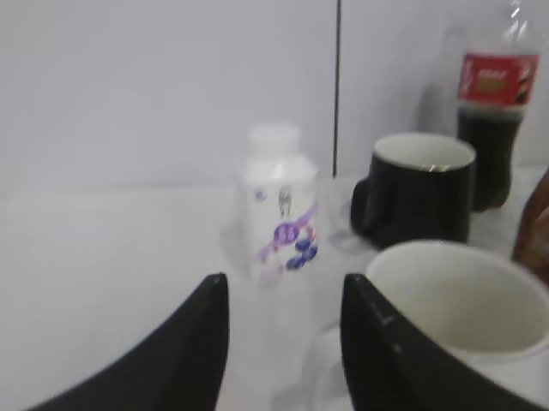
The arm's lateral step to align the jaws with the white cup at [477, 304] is 3.8 inches right.
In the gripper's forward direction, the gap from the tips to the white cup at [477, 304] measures 2.9 inches.
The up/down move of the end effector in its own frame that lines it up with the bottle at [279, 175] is 0.9 inches down.
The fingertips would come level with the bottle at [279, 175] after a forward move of 6.9 inches.
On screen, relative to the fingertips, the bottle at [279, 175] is higher.
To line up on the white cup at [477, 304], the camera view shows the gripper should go down.
